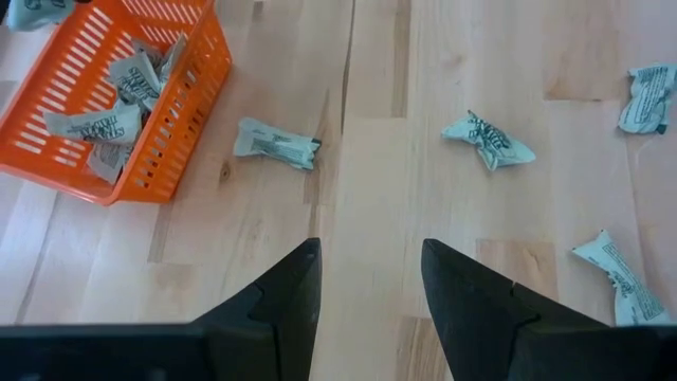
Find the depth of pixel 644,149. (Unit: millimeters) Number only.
200
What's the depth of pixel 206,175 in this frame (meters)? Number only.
0.249
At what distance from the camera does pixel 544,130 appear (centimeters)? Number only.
21.4
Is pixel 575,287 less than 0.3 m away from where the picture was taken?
yep
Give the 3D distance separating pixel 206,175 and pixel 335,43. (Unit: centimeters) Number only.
13.8
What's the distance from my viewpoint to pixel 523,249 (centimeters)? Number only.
19.7
